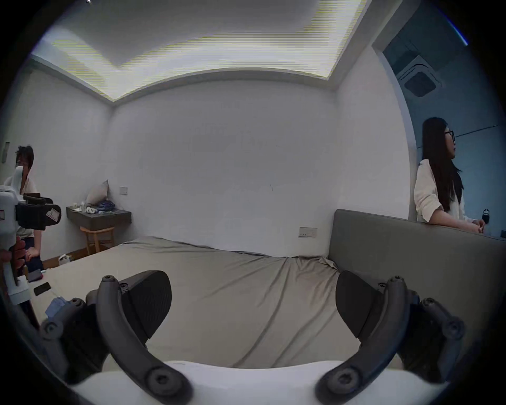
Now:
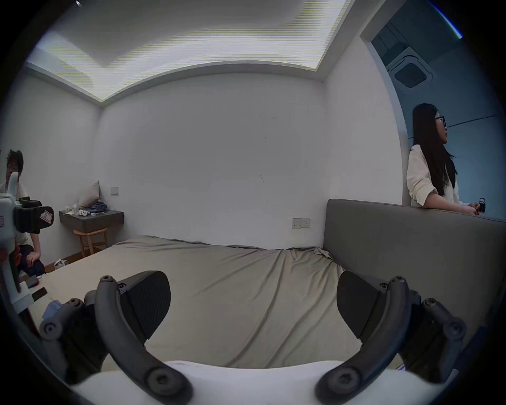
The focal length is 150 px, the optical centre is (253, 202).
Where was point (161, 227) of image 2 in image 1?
[168, 229]
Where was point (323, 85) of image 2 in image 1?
[335, 94]
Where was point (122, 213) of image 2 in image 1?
[129, 213]
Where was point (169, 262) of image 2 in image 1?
[175, 265]
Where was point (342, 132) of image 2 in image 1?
[351, 143]
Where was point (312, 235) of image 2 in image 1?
[318, 244]
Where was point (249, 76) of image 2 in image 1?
[261, 83]
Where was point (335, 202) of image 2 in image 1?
[342, 212]
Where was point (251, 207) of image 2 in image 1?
[259, 214]
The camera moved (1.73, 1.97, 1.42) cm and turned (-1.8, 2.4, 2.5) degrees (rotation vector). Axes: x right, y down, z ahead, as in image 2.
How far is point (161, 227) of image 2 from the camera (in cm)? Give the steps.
Same point in image 1: (168, 229)
Lens distortion: too large to triangulate
Depth ~ 137.3 cm
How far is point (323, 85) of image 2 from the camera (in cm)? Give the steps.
Same point in image 1: (335, 94)
Lens distortion: too large to triangulate
Depth ~ 124.7 cm
